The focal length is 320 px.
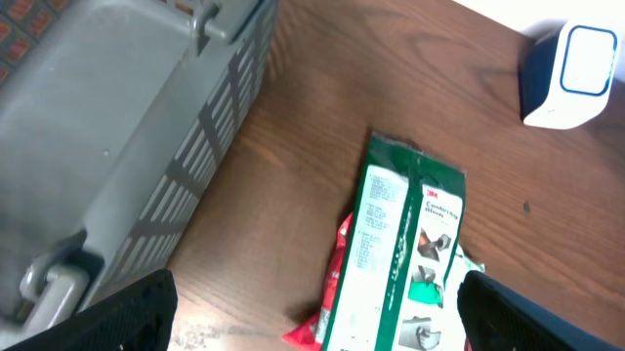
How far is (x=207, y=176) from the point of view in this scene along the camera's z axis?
31.3 centimetres

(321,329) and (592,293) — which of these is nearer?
(321,329)

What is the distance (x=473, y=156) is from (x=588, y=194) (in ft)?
0.62

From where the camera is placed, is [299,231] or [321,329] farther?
[299,231]

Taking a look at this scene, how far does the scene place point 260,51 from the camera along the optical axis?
0.27m

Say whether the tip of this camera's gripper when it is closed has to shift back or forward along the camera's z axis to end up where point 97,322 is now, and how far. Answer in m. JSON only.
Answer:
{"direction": "back", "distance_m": 0.029}

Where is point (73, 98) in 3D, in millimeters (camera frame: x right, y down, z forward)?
(-282, -91, 367)

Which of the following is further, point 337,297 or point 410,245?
point 410,245

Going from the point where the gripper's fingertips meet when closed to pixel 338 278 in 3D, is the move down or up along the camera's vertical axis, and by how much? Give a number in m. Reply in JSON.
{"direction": "down", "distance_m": 0.073}

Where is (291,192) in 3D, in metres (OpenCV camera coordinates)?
(-0.028, 0.020, 0.390)

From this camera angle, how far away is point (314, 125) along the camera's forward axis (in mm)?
411

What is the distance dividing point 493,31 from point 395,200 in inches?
13.26

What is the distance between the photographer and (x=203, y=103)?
189 mm

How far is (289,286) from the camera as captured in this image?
0.37m

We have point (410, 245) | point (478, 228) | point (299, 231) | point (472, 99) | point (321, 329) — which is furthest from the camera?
point (472, 99)

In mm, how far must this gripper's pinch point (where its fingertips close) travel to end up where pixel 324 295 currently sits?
261

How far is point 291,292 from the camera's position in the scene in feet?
1.21

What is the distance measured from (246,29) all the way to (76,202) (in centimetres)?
28.8

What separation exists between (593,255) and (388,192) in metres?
0.33

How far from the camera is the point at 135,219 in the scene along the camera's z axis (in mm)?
171

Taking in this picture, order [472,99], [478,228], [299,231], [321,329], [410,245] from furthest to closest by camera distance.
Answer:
[472,99]
[478,228]
[299,231]
[410,245]
[321,329]

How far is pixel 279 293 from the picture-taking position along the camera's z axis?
365 millimetres

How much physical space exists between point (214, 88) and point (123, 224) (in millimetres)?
94

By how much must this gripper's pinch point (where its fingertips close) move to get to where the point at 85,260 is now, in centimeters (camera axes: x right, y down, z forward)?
(-11.8, 1.0, 6.7)

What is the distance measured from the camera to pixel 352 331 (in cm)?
31.7

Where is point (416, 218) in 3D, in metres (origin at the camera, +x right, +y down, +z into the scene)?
(0.116, 0.049, 0.360)

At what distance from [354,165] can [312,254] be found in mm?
125
